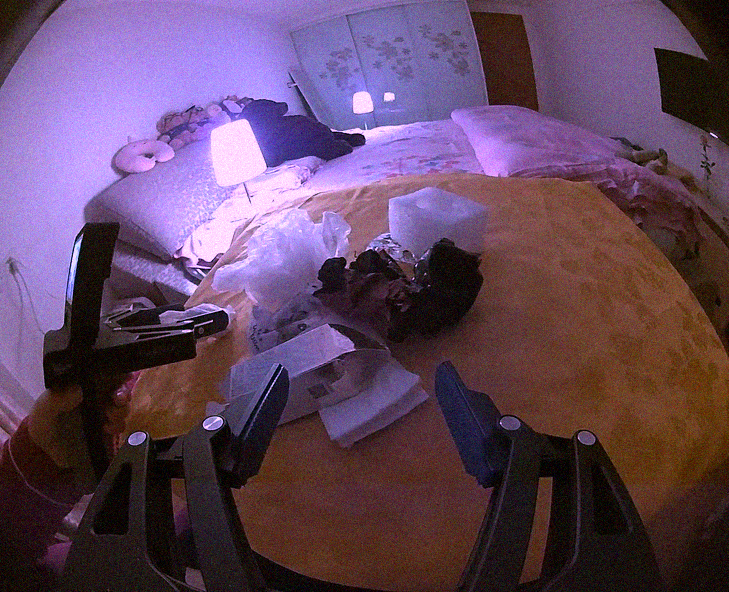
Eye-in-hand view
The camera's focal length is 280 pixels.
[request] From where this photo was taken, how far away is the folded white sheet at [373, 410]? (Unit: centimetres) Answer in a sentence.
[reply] Its depth is about 14.6 centimeters.
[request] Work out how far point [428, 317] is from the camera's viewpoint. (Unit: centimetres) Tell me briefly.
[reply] 17.2 centimeters.
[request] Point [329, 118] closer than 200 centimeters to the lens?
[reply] no
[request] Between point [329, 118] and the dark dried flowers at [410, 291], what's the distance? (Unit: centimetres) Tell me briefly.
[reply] Somewhere around 371.0 centimeters.
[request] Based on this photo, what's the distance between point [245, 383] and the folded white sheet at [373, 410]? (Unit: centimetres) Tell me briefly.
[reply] About 8.0 centimeters.
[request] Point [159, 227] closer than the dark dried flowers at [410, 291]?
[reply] no
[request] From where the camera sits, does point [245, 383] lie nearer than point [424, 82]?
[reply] yes
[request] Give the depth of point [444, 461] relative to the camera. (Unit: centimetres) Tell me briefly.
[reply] Around 12.8 centimeters.
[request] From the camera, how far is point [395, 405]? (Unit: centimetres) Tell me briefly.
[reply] Close to 14.6 centimeters.
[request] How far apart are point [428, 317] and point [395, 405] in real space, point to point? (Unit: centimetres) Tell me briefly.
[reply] approx 5.8 centimeters
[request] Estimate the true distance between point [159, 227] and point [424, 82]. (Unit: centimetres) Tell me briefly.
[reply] Just about 329.2 centimeters.
